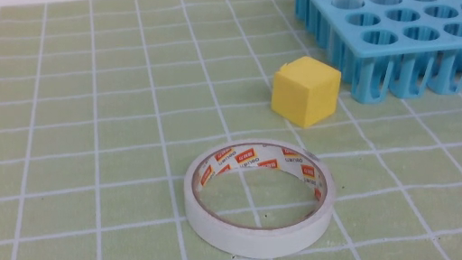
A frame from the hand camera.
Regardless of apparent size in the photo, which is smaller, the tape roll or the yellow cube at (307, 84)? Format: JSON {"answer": "yellow cube"}
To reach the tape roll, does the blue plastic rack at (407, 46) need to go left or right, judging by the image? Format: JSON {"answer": "left"}
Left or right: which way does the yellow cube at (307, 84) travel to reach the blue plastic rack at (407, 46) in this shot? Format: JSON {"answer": "right"}
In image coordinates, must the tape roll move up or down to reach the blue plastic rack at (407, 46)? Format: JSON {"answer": "up"}
